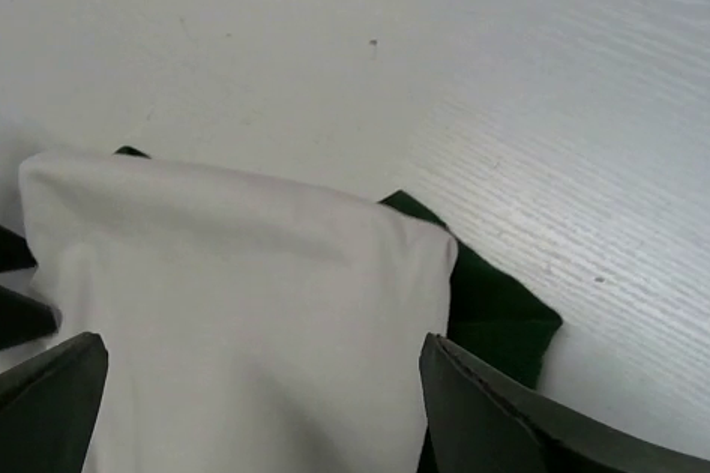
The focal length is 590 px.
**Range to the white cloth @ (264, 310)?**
255 millimetres

